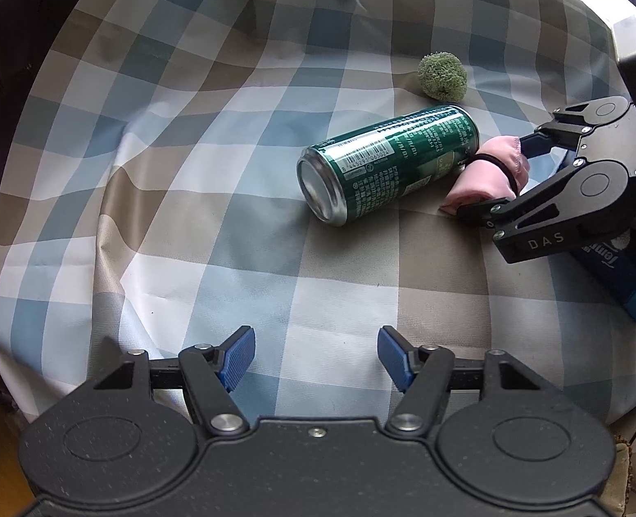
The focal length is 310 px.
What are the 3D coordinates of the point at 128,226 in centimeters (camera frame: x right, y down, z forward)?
(-14.9, -2.6, 20.7)

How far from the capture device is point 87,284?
0.608 ft

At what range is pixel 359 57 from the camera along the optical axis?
370mm

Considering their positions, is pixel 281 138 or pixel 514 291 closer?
pixel 514 291

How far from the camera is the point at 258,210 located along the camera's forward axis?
218 mm

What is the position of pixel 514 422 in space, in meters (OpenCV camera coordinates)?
(0.044, 0.037, 0.051)

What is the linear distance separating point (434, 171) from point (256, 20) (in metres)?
0.37

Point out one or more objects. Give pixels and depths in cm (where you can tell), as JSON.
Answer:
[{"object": "green drink can", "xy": [389, 162], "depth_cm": 17.9}, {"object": "blue printed pack", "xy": [614, 264]}]

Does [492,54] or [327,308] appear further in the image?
[492,54]

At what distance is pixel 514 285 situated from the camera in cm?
18.0

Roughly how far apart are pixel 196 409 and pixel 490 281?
0.19 meters

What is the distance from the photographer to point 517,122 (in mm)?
293

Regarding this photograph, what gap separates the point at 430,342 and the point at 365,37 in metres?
0.42

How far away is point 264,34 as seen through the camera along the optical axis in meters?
0.36

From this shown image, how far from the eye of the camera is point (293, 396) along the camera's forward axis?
6.18 inches

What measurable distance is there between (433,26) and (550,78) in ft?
0.72

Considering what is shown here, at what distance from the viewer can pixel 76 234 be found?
212 millimetres

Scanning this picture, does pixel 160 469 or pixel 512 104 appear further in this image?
pixel 512 104
